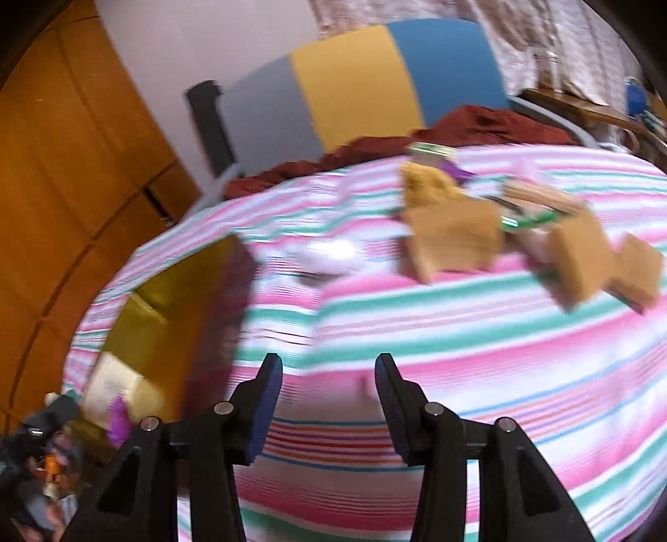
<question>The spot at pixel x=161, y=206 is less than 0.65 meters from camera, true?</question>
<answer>no</answer>
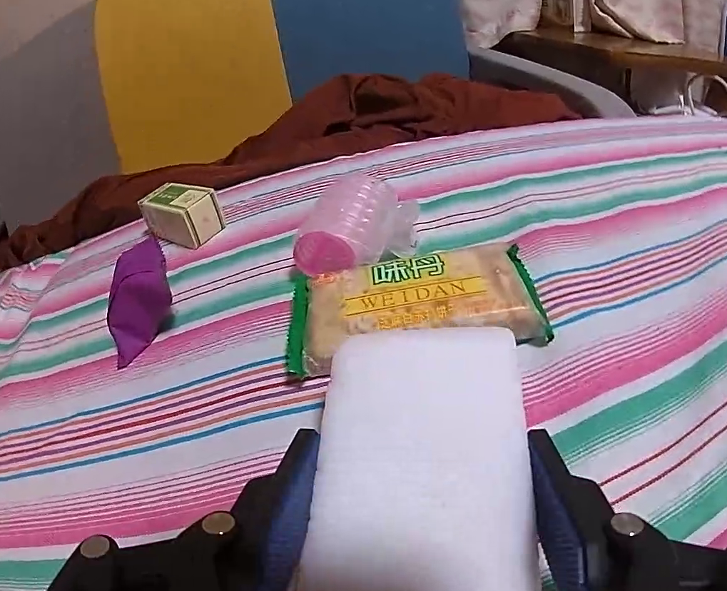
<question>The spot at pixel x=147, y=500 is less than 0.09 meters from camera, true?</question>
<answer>no</answer>
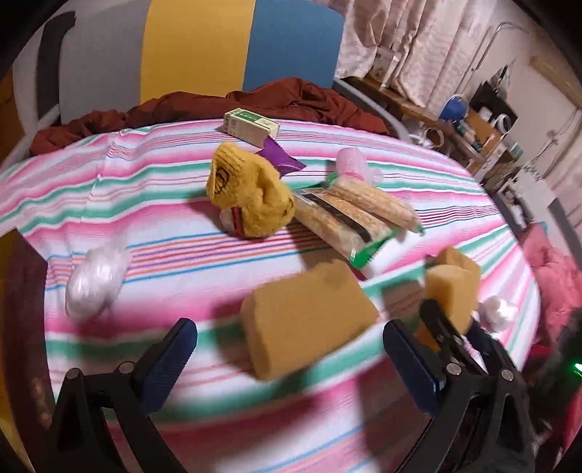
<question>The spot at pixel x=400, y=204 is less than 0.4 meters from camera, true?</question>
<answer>yes</answer>
